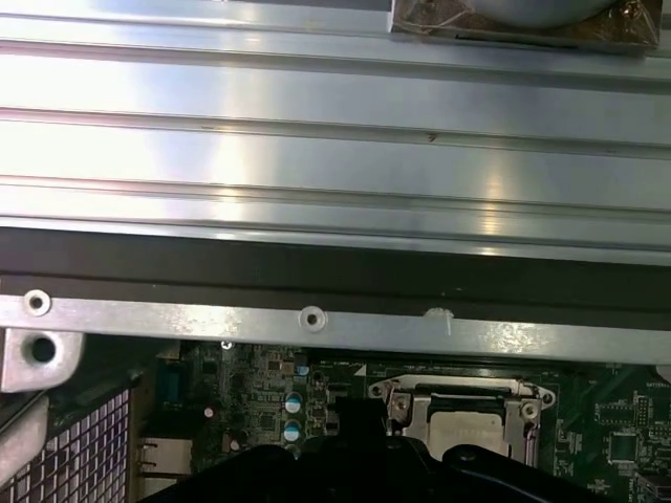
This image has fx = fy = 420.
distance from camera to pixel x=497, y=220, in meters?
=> 0.255 m.
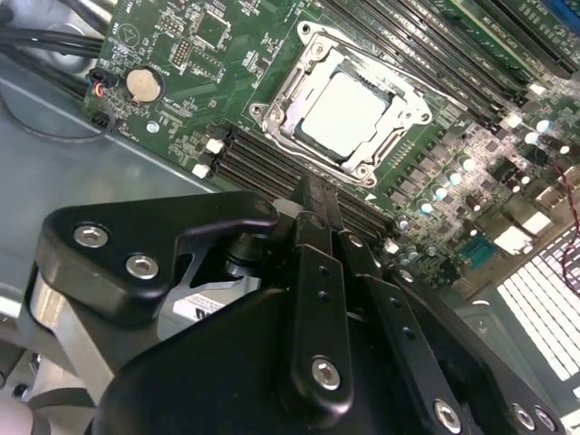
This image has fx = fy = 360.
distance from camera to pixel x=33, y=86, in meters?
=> 0.226 m.
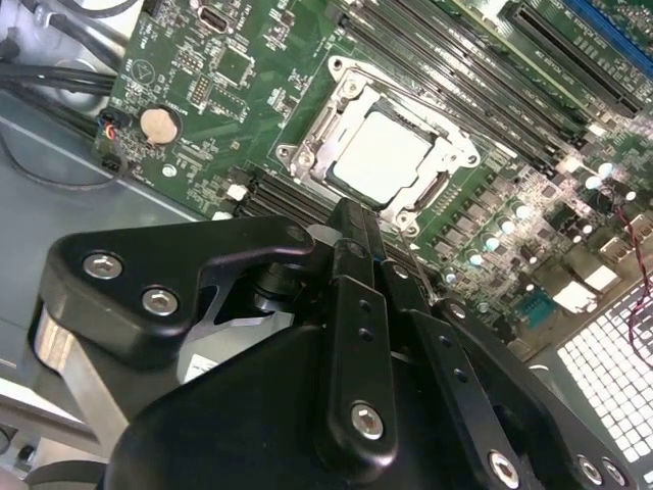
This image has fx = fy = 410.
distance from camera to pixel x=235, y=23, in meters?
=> 0.204 m.
